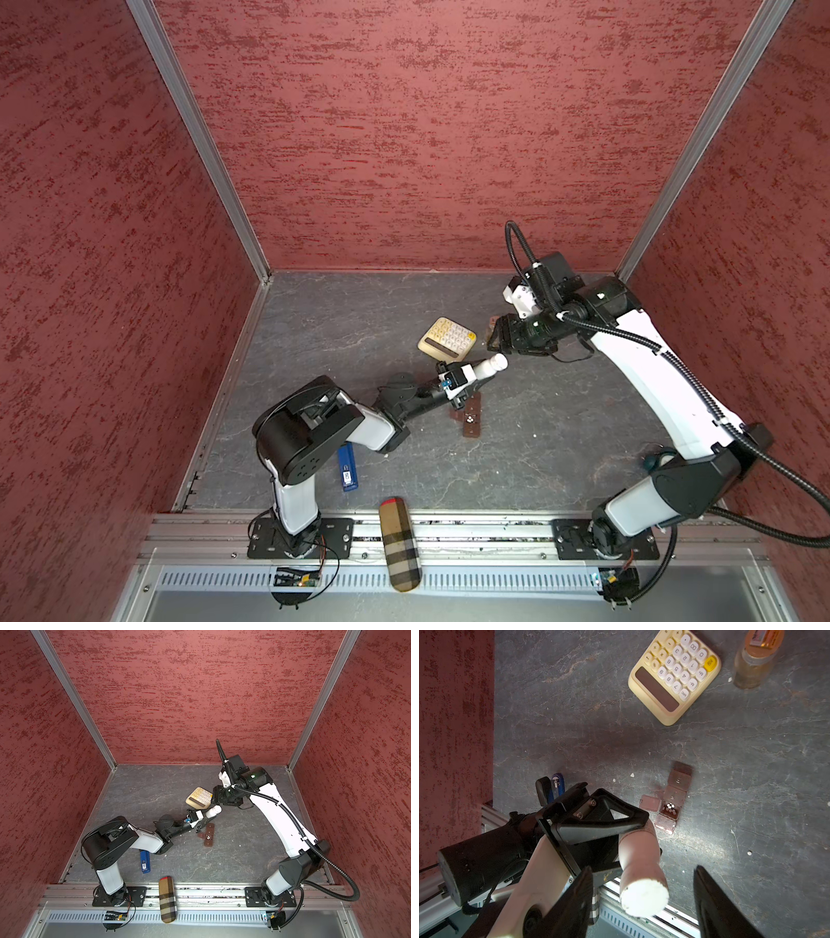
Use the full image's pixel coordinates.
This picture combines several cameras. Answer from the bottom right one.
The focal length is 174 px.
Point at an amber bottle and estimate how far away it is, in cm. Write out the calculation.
Position in the image: (754, 659)
Endpoints: (740, 650), (772, 663)
Size in the image = √((772 − 740)² + (663 − 650)²) = 35 px
True size ≈ 4.3 cm
Distance from the camera = focal length × true size ÷ size in the image = 174 × 4.3 ÷ 35 = 21.4 cm
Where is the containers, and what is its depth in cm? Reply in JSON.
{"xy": [675, 790], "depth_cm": 32.4}
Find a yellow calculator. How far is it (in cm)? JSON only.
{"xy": [675, 672], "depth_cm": 29.9}
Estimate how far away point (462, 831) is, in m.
0.597
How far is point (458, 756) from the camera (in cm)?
54.3
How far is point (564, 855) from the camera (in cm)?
17.6
